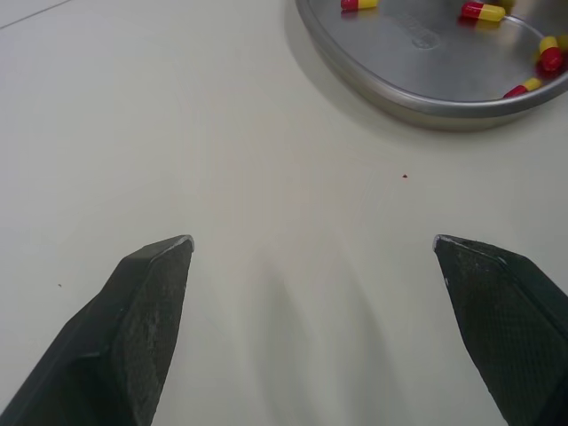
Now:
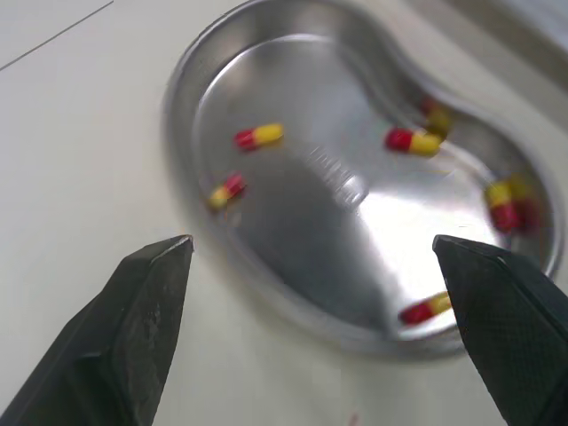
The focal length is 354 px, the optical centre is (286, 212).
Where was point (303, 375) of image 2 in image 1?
[367, 143]
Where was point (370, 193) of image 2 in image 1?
[438, 45]
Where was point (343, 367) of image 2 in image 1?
[399, 143]
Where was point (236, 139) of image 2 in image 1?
[342, 3]
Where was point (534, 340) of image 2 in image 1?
on the gripper
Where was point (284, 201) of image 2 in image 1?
[370, 44]
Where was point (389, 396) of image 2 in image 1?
[432, 162]
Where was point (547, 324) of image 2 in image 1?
on the gripper
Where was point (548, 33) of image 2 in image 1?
out of view
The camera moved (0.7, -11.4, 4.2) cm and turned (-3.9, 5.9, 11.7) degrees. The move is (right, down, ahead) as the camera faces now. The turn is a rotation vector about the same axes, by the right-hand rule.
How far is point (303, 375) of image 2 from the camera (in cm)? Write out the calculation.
Match in image 1: (367, 143)
Lens distortion: small
Corrected for the turn = (367, 143) rotated by (3.9, -5.9, -11.7) degrees = (313, 108)
Shift in y = 108 - 375 = -267 px
Pixels from centre = 108 - 212 = -104 px
Depth = (focal length · move down - pixels from centre · move ahead) / shift = (354 · (-11.4) - (-104) · 4.2) / (-267) = (-4035.6 - (-436.8)) / (-267) = -3598.8 / (-267) = 13.5 cm
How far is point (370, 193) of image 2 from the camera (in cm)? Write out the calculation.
Match in image 1: (438, 45)
Lens distortion: small
Corrected for the turn = (438, 45) rotated by (3.9, -5.9, -11.7) degrees = (363, -3)
Shift in y = -3 - 193 = -196 px
Pixels from centre = -3 - 212 = -215 px
Depth = (focal length · move down - pixels from centre · move ahead) / shift = (354 · (-11.4) - (-215) · 4.2) / (-196) = (-4035.6 - (-903)) / (-196) = -3132.6 / (-196) = 16.0 cm
